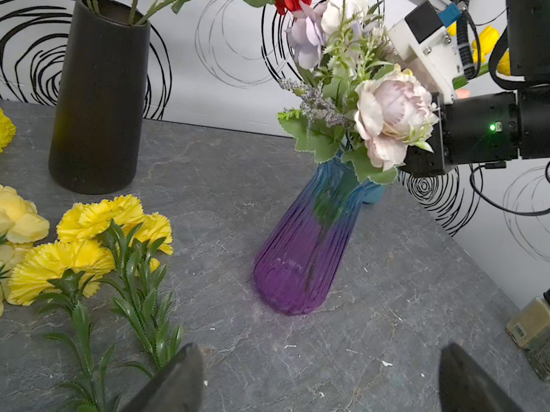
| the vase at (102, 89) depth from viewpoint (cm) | 36.3 |
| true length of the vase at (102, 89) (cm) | 22.1 |
